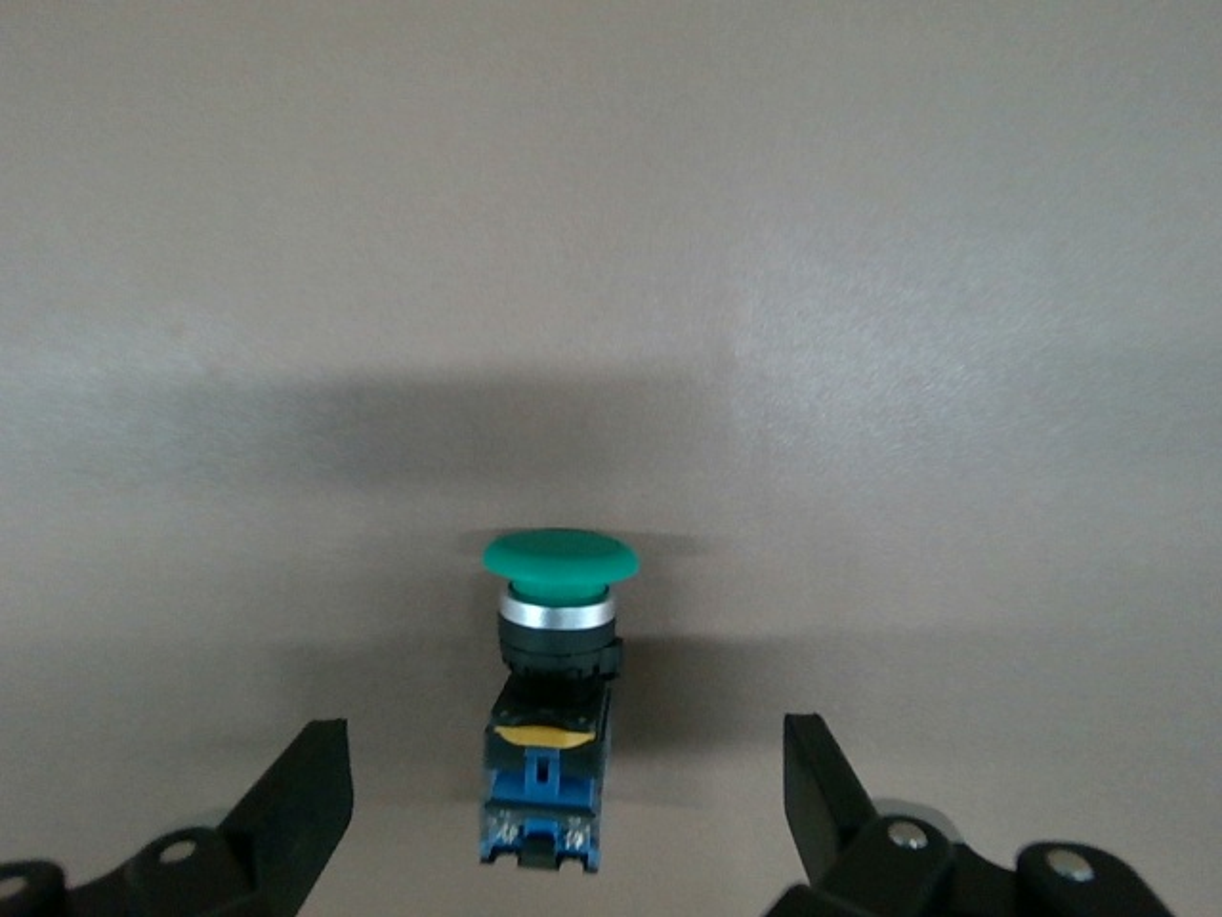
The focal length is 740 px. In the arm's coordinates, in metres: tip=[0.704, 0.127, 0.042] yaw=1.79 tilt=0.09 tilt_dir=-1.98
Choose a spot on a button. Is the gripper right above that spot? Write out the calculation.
Button: pixel (550, 734)
Spot straight below the gripper: (574, 703)
Error right in the picture ≈ -0.005 m
Error up in the picture ≈ -0.005 m
Picture right, in the arm's axes = (cos(yaw), sin(yaw)) = (cos(1.79), sin(1.79)) = (-0.217, 0.976)
Picture up, in the arm's axes = (-sin(yaw), cos(yaw)) = (-0.976, -0.217)
Move = error right × picture right + error up × picture up = -0.005 × (-0.217, 0.976) + (-0.005) × (-0.976, -0.217) = (0.006, -0.004) m
Target = tip + move = (0.704, 0.127) + (0.006, -0.004) = (0.710, 0.123) m
Length of the move = √(0.006² + (-0.004)²) = 0.007 m
Lined up (within 0.02 m)? 0.007 < 0.02, so yes
